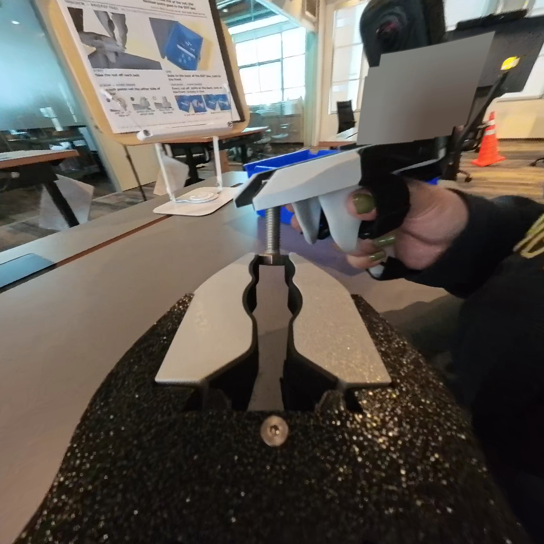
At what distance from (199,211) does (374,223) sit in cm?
47.8

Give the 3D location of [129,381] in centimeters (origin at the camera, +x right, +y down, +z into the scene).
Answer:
(-3.9, 3.0, 6.3)

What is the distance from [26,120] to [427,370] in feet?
14.452

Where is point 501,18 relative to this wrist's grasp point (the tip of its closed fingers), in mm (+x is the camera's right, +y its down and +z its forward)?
(3175, -3500, 3016)

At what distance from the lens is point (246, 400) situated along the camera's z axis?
0.575 feet

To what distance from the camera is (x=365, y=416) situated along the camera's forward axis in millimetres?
56

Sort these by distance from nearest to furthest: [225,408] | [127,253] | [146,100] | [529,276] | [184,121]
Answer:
1. [225,408]
2. [529,276]
3. [127,253]
4. [146,100]
5. [184,121]

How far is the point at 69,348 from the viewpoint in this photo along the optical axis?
22.9 cm

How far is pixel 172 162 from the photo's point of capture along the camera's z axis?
8.387 feet

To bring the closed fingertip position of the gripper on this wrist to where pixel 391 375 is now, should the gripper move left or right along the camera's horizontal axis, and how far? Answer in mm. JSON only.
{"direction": "right", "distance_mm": 34}

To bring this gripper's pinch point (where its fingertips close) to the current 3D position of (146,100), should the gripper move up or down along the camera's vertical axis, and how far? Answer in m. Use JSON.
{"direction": "up", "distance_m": 0.340}

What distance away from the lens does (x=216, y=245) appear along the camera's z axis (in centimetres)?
39.4

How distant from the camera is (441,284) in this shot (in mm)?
198

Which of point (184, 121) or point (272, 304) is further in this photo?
point (184, 121)

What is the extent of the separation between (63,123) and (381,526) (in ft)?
14.979

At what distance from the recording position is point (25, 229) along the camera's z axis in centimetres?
255.9

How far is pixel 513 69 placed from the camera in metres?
3.315

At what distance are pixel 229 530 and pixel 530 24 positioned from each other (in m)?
5.708

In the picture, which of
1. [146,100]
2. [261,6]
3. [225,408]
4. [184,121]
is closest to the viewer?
[225,408]

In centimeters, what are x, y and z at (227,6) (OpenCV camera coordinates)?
(-80.4, -474.8, 408.8)

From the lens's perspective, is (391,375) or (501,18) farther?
(501,18)

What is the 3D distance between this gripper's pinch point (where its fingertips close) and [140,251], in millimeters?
341

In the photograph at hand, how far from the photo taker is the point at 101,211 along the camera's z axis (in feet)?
9.694

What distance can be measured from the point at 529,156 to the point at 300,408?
5682 mm

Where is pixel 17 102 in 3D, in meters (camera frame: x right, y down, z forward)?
(-2.940, -1.953, 2.633)

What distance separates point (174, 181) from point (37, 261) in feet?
8.551

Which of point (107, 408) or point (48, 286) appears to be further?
point (48, 286)
